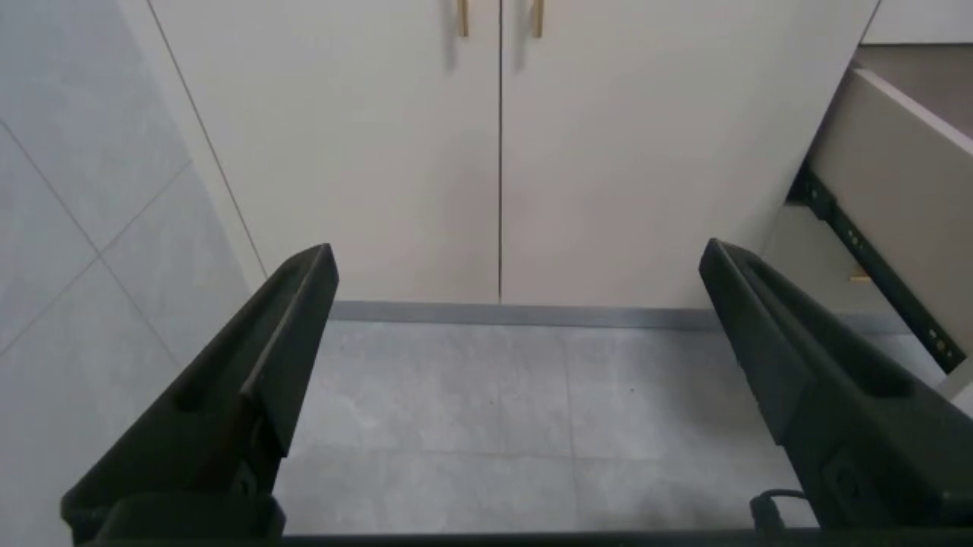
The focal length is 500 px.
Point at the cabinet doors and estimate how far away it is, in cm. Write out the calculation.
Location: (610, 152)
Edges: (502, 154), (805, 154)
Apparent span = 805 - 502 = 303 px
Real span ≈ 42.0 cm
Depth = focal length * real span / apparent span = 500 * 42.0 / 303 = 69.3 cm
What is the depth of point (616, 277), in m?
0.86
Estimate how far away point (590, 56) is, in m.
0.61
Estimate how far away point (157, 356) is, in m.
0.66
